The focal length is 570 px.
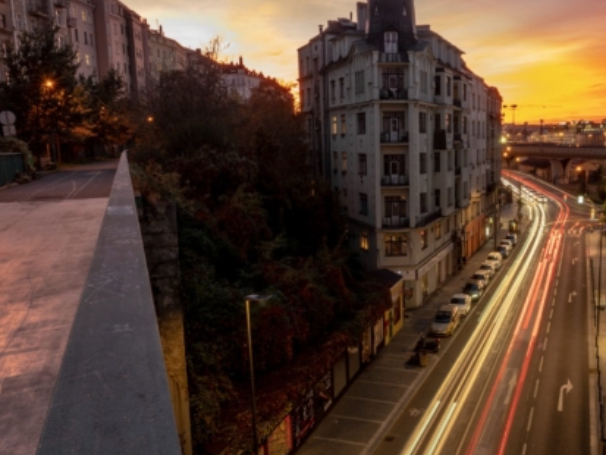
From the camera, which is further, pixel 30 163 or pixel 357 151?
pixel 357 151

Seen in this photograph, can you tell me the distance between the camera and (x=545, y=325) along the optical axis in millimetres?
36264

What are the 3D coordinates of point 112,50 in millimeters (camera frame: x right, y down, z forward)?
(-24512, -23895, 84667)

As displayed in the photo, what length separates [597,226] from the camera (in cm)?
7015

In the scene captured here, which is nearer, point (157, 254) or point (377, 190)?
point (157, 254)

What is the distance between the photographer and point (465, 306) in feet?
124

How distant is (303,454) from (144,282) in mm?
21163

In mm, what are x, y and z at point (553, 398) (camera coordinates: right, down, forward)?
(12441, 8578, 26467)

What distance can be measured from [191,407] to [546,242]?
55.5 m

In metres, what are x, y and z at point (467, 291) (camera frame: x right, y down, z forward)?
(12.62, 4.92, 42.14)

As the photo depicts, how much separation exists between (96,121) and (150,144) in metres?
12.3

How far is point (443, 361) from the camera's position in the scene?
1239 inches

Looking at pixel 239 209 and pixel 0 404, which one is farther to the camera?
pixel 239 209

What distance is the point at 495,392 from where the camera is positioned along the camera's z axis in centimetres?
2752

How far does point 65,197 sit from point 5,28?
53.4 meters

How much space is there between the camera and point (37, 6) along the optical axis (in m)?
70.0

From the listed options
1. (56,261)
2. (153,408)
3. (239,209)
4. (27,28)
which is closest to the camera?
(153,408)

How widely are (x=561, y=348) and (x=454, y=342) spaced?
6581mm

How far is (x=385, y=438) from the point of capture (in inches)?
956

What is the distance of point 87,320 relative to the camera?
144 inches

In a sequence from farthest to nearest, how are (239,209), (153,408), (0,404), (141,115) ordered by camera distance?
(141,115), (239,209), (0,404), (153,408)

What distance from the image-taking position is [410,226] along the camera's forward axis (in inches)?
1537

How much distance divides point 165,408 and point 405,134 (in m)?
37.7
